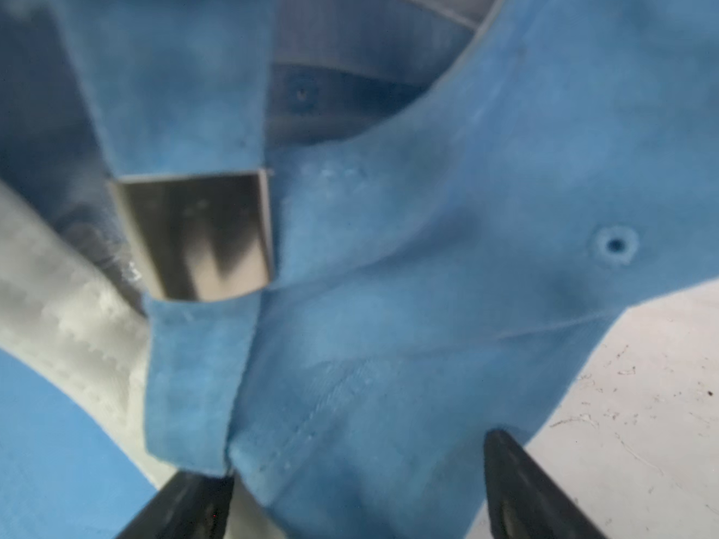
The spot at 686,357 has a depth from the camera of 22 centimeters.
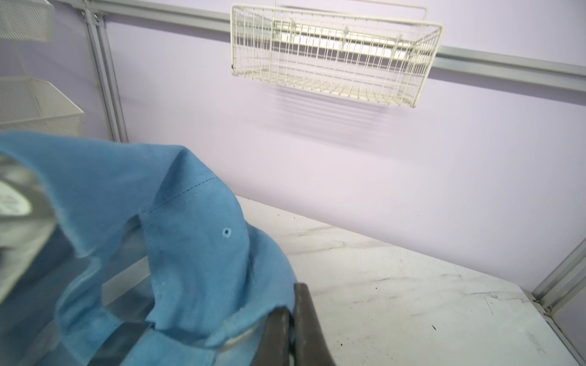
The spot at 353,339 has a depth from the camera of 32 centimeters.
